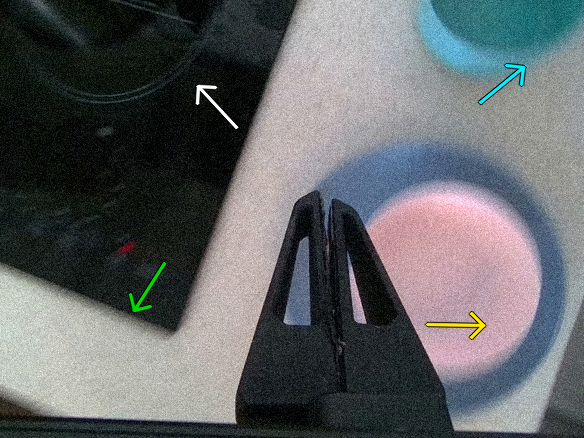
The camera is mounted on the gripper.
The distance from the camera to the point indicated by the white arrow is 33 cm.
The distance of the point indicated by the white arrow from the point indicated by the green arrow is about 19 cm.
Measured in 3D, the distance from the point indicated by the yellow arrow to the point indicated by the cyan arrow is 20 cm.
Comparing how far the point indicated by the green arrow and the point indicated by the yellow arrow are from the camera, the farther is the point indicated by the green arrow.
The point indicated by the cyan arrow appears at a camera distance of 31 cm.
